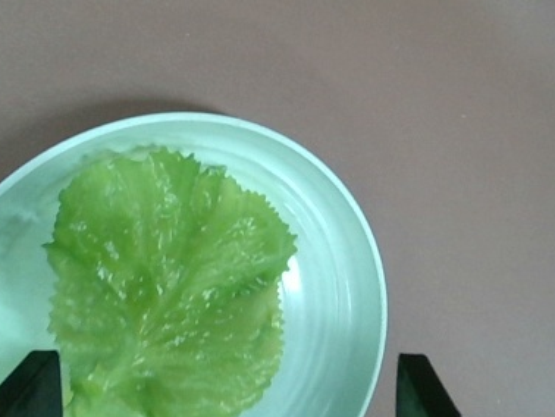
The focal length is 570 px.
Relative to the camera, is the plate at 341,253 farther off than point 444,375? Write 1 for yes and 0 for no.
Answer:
0
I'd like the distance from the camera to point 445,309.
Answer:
Around 32.0 centimeters.
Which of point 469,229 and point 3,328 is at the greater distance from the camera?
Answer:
Point 469,229 sits farther back.
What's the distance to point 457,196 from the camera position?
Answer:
Estimated at 31.0 centimeters.
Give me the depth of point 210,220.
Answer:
Around 21.5 centimeters.
